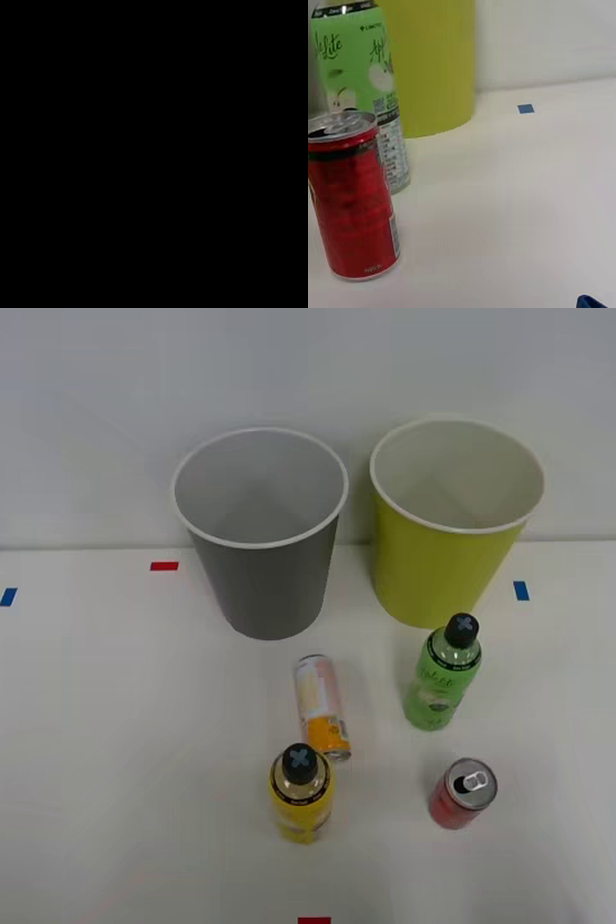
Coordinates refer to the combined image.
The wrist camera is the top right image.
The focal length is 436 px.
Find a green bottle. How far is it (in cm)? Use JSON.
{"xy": [357, 71], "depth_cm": 34.9}
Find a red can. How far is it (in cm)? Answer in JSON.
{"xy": [350, 197], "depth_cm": 26.6}
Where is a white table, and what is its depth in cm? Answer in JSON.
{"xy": [516, 275], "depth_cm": 28.5}
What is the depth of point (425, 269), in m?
0.30
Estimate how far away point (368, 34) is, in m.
0.34
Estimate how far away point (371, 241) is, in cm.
28.3
